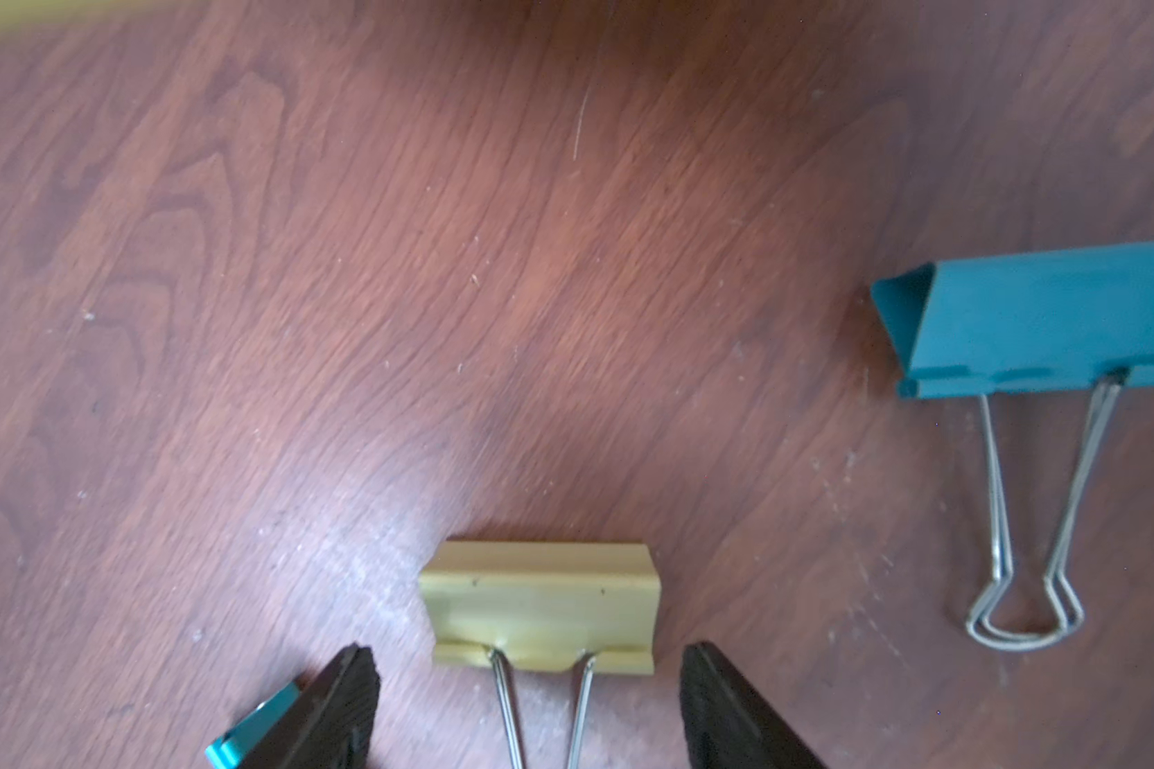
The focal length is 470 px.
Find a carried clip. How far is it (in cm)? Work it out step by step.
Pixel: (1081, 319)
Edges: (1043, 253), (1077, 627)
Apparent size = sqrt((1077 - 1043)^2 + (627 - 253)^2) = 376 px
Actual size ≈ 7.9 cm
Depth = focal length * actual size / apparent size = 470 * 7.9 / 376 = 9.9 cm
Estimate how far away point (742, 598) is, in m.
0.110
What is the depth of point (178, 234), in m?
0.120
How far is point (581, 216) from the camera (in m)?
0.112
